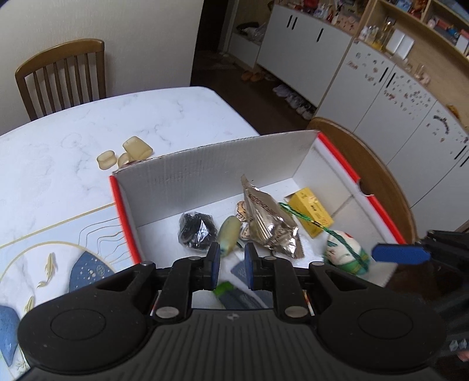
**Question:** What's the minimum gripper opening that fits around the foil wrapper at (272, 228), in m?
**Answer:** 0.050

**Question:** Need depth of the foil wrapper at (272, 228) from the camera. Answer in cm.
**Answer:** 23.0

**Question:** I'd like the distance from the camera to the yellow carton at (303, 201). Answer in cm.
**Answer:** 31.1

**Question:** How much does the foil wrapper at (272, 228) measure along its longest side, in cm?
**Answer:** 9.6

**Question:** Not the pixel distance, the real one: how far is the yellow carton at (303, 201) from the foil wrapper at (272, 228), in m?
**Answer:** 0.106

